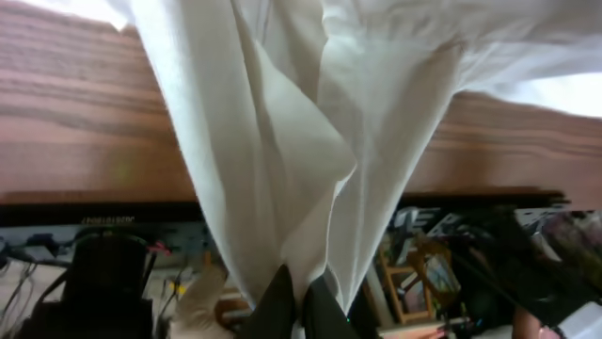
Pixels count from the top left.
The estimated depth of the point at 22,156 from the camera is 24 cm.
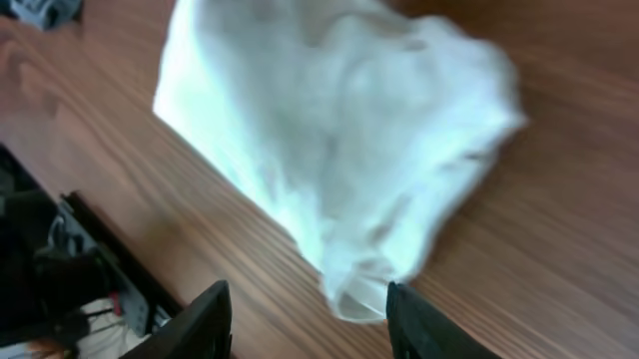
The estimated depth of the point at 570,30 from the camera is 15 cm.
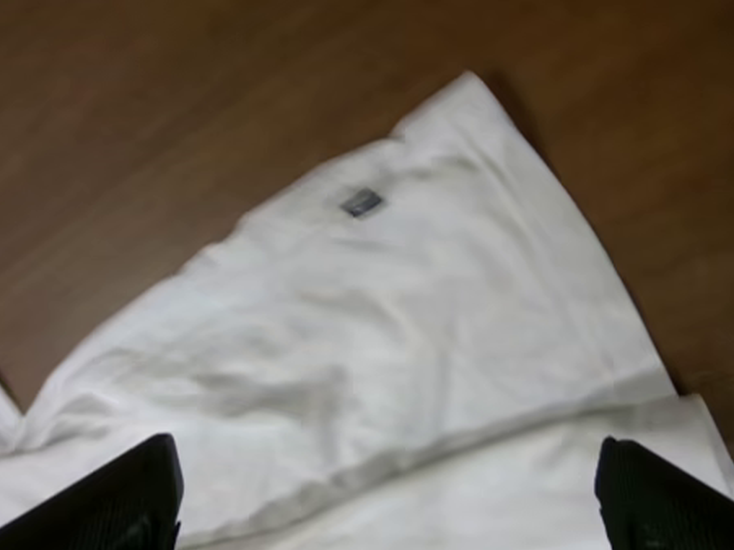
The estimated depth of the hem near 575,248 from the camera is 23 cm.
